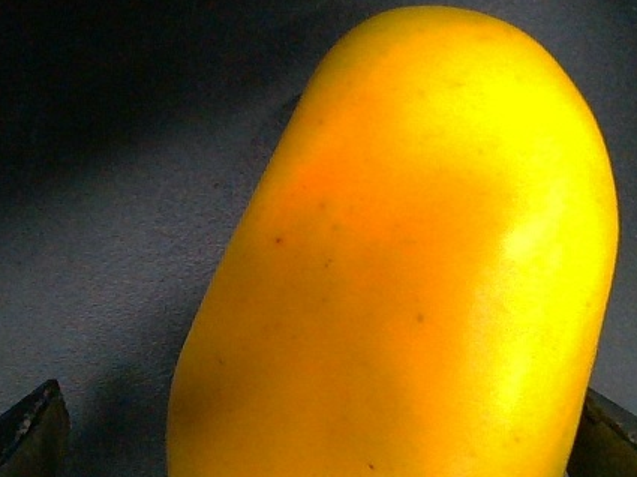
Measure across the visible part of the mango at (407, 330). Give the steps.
Physical size ≈ 5.3 cm
Endpoints: (212, 282), (589, 376)
Size in the image = √((589 - 212)² + (376 - 282)²) = 389 px
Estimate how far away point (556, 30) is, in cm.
12.9
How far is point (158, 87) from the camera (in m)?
0.127
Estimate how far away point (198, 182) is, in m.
0.126
